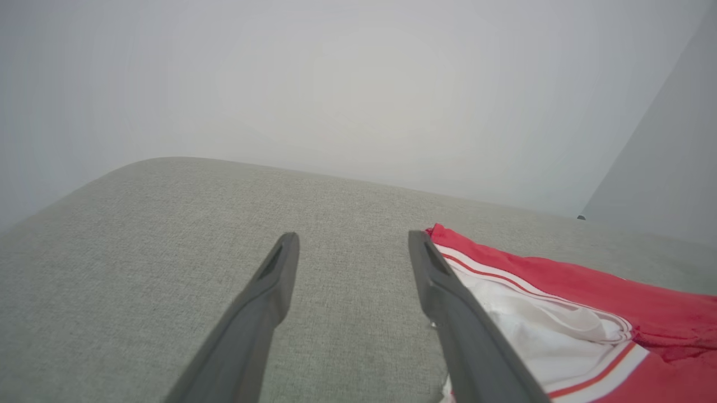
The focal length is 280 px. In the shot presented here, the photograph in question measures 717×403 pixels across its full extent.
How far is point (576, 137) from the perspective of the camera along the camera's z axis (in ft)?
1.81

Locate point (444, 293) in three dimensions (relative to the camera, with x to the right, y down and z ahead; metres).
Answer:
(0.024, 0.027, 0.076)

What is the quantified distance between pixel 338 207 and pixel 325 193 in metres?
0.04

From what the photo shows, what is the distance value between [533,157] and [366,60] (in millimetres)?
400

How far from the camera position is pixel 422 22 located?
460 millimetres

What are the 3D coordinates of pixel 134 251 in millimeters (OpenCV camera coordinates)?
(-194, 49, 237)

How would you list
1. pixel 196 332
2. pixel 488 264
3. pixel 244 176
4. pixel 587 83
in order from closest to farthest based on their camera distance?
pixel 196 332
pixel 488 264
pixel 244 176
pixel 587 83

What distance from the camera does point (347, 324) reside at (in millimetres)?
199

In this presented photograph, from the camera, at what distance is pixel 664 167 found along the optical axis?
0.50 metres

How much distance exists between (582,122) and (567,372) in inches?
21.11

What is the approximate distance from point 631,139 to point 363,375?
0.73 meters

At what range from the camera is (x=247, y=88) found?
1.731ft

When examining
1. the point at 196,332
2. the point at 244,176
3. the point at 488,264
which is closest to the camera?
the point at 196,332

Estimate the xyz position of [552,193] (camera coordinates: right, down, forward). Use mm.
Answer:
(444, -4, 619)

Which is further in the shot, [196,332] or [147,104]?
[147,104]

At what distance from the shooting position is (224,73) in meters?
0.51

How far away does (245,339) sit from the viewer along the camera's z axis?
63mm

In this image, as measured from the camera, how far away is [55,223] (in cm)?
26.3

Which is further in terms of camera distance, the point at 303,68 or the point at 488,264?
the point at 303,68

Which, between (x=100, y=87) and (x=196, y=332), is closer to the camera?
(x=196, y=332)

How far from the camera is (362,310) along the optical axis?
0.686ft

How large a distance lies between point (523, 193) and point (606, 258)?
1.090 ft

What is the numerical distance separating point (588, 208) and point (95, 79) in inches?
43.80
